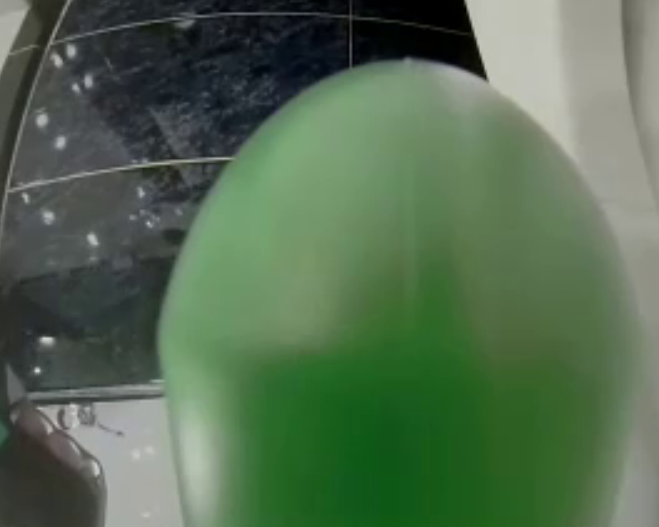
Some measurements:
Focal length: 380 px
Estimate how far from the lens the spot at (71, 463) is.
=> 16.3 cm
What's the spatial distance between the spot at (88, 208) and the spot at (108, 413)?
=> 59.0 cm
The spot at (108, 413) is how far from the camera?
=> 77.0 cm
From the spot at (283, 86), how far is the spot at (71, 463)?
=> 42.7 cm
